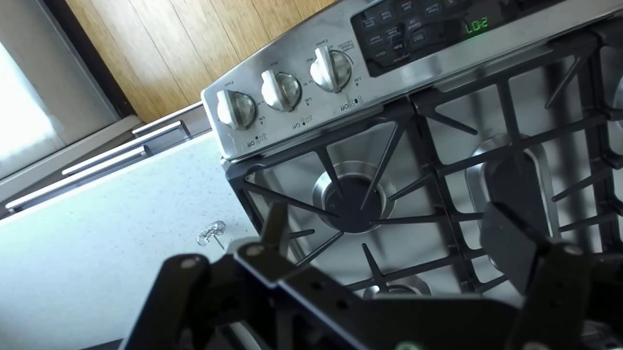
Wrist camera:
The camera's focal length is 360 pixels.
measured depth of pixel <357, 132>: 47.5 centimetres
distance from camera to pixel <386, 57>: 45.8 centimetres
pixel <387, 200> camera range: 53.3 centimetres
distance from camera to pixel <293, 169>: 52.2 centimetres
